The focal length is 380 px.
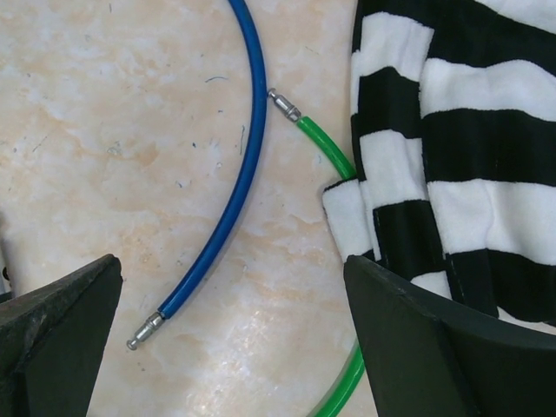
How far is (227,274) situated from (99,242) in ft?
0.33

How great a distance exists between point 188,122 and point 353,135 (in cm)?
13.2

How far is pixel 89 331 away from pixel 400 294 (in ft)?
0.30

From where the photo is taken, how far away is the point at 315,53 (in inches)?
12.79

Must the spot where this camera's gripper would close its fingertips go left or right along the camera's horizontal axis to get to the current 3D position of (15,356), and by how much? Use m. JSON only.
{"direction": "left", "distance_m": 0.038}

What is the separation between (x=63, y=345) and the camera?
95 millimetres

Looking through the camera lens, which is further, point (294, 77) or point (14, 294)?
point (294, 77)

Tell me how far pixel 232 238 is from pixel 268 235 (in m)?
0.03

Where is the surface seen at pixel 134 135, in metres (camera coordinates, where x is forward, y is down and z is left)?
(0.289, -0.057, 0.114)

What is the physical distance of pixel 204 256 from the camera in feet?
0.93

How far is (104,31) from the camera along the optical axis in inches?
11.50

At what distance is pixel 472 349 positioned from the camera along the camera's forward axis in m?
0.07

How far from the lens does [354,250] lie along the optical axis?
0.967 feet

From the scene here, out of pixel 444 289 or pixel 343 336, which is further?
pixel 343 336

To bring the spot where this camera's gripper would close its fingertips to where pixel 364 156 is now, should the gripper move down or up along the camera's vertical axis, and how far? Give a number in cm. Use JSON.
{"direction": "up", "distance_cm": 6.1}

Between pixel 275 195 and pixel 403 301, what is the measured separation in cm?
21.2

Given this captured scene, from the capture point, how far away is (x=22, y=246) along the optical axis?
10.44 inches

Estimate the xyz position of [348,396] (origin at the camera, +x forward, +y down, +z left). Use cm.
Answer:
(29.5, 14.6, -5.5)

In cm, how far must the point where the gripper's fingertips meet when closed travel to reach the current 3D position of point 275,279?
15.7

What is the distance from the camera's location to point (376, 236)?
11.21 inches

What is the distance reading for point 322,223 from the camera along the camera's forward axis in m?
0.31

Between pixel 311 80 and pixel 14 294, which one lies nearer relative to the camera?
pixel 14 294

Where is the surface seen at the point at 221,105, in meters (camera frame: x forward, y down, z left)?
(0.305, -0.084, 0.047)

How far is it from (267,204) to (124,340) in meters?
0.15

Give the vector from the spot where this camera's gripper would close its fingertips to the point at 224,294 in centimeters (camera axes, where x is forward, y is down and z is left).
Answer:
(14.3, 4.6, 2.5)
